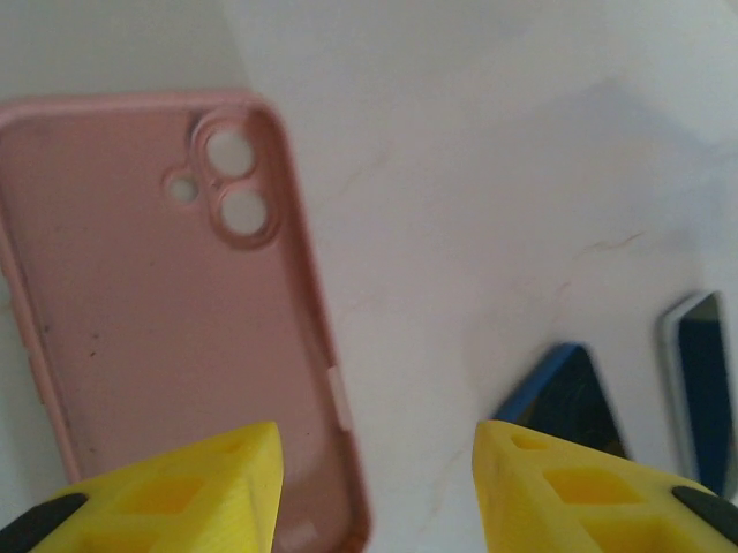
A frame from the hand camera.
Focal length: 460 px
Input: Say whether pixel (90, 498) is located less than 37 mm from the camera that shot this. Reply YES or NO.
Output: NO
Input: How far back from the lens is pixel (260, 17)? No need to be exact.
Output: Approximately 141 mm
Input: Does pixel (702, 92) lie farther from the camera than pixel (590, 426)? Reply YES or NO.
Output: YES
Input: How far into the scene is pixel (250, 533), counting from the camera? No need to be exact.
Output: Approximately 74 mm
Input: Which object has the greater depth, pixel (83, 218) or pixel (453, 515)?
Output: Pixel (453, 515)
